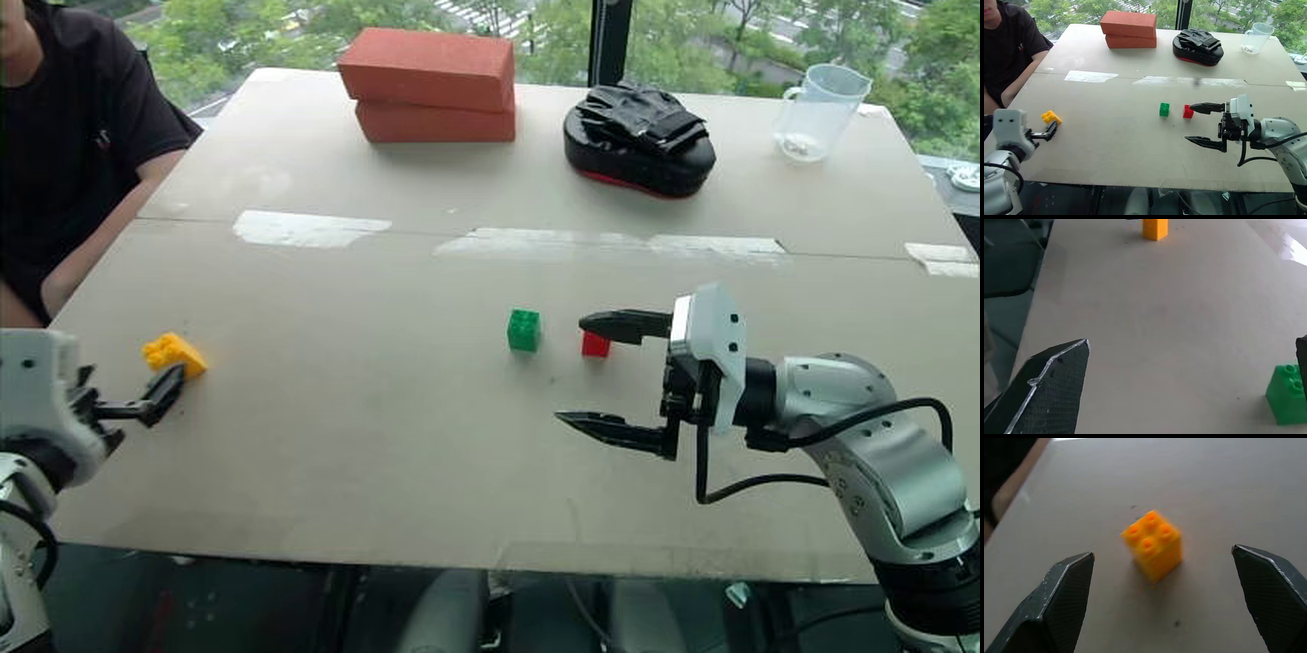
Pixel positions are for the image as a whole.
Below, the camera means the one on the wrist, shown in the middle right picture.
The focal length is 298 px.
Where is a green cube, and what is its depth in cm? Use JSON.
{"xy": [1288, 394], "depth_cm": 20.8}
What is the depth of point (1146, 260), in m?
0.43
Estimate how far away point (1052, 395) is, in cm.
7.2
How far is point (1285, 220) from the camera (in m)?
0.57
